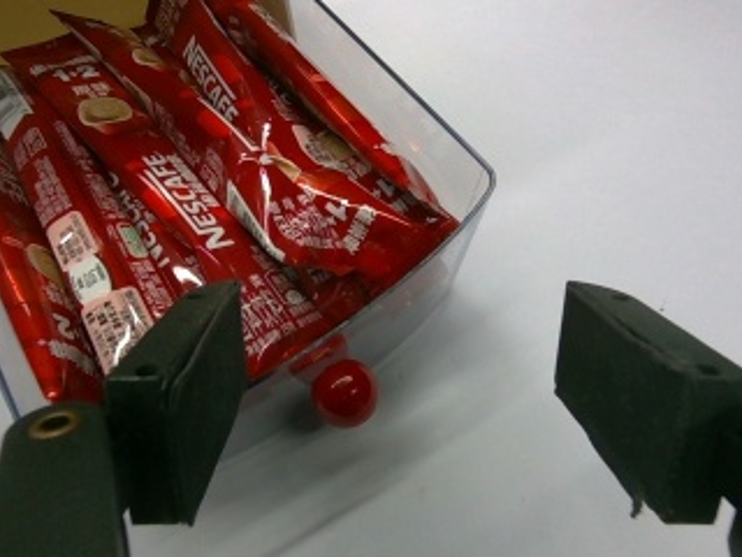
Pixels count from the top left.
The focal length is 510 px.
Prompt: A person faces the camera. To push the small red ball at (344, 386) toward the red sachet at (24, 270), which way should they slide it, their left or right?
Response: Right

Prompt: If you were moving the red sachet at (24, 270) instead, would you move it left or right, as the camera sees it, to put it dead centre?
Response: Right

